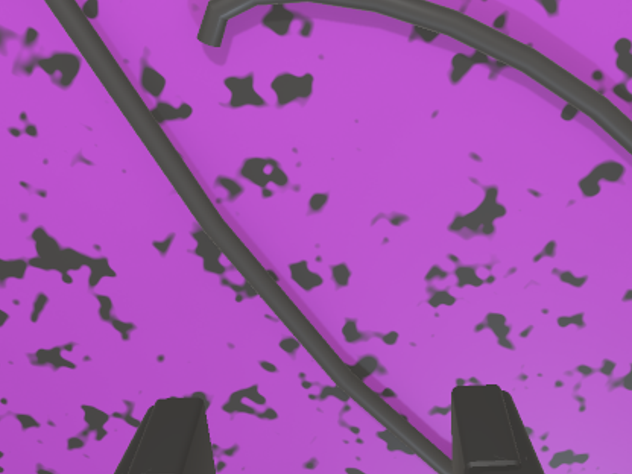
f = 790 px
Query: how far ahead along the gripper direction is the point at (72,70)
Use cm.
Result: About 8.1 cm
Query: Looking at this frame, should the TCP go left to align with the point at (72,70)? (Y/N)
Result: Y
